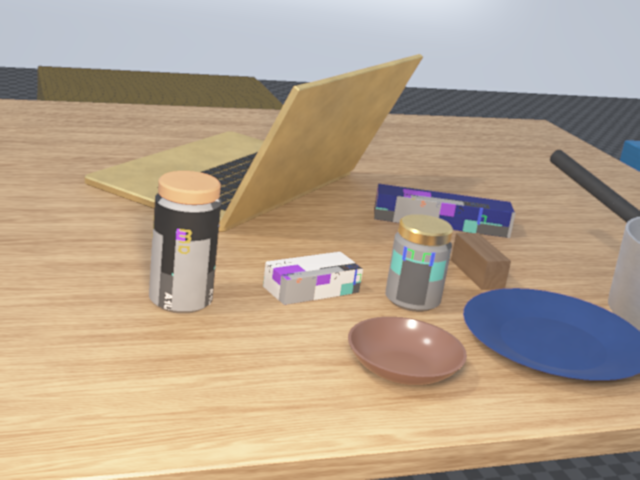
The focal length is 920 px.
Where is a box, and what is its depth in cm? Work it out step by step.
Location: (446, 208)
Endpoints: (375, 201), (513, 220)
Size in pixels = sqrt((513 - 375)^2 + (220 - 201)^2) = 139 px
Real size ≈ 18.9 cm
Distance from the camera = focal length * real size / size in pixels = 920 * 18.9 / 139 = 125.1 cm
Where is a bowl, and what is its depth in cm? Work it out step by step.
Location: (406, 350)
Endpoints: (348, 336), (462, 365)
Size in pixels = sqrt((462 - 348)^2 + (365 - 336)^2) = 118 px
Real size ≈ 11.1 cm
Distance from the camera = focal length * real size / size in pixels = 920 * 11.1 / 118 = 86.5 cm
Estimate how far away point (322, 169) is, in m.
1.295
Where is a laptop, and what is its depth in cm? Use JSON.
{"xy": [290, 152], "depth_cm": 114.4}
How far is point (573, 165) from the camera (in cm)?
120.2
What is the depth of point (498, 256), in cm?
108.9
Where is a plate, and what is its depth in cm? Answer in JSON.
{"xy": [555, 333], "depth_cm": 99.4}
